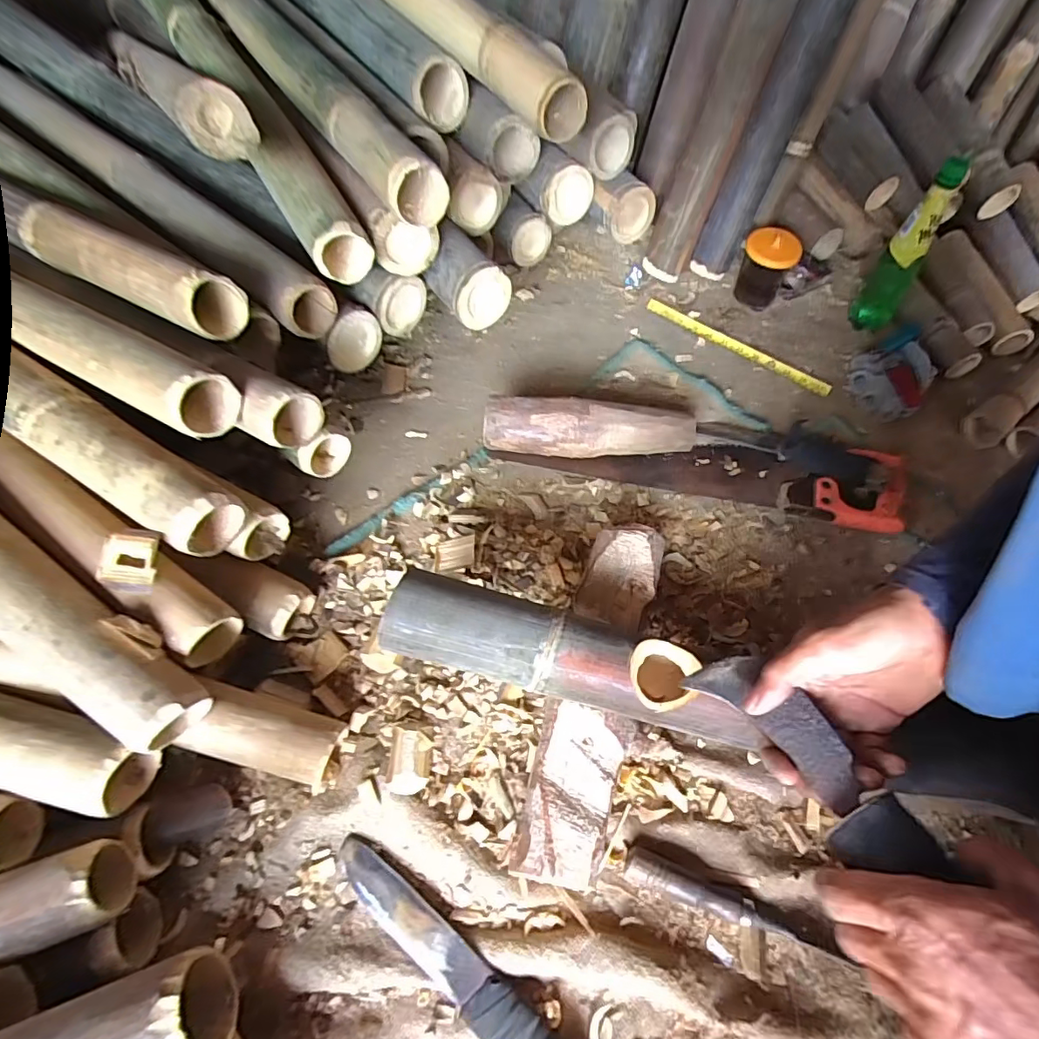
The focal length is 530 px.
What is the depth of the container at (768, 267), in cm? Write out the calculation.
Edge pixels: (787, 229), (737, 301)
Real span ~ 13.3 cm
Span in the image = sqrt((787 - 737)**2 + (301 - 229)**2) = 88 px
Depth = focal length * real span / span in the image = 530 * 13.3 / 88 = 80.1 cm
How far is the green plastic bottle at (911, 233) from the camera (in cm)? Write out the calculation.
Edge pixels: (957, 156), (862, 330)
Real span ~ 27.6 cm
Span in the image = sqrt((957 - 862)**2 + (330 - 156)**2) = 198 px
Depth = focal length * real span / span in the image = 530 * 27.6 / 198 = 73.9 cm
